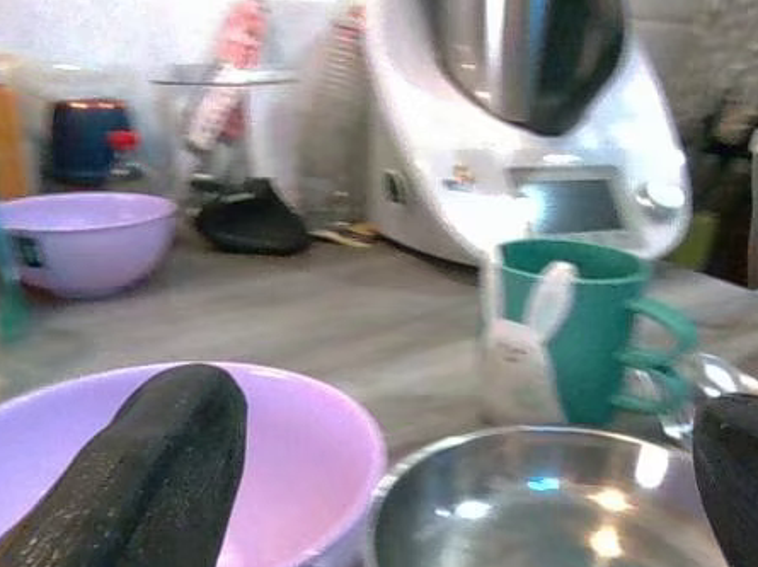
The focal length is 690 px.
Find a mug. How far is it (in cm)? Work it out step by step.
Pixel: (562, 300)
Endpoints: (485, 330), (696, 334)
Span in pixels = sqrt((696 - 485)^2 + (334 - 330)^2) = 211 px
Real span ≈ 9.3 cm
Distance from the camera = focal length * real span / span in pixels = 690 * 9.3 / 211 = 30.4 cm
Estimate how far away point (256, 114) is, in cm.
65.1
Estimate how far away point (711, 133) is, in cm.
82.8
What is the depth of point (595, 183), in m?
0.621
